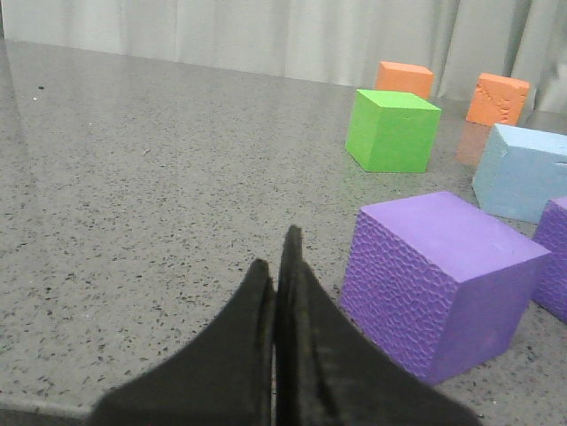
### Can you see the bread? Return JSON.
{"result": false}

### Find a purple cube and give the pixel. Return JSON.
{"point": [438, 280]}

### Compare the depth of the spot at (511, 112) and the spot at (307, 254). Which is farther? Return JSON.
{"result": "spot at (511, 112)"}

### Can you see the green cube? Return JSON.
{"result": true}

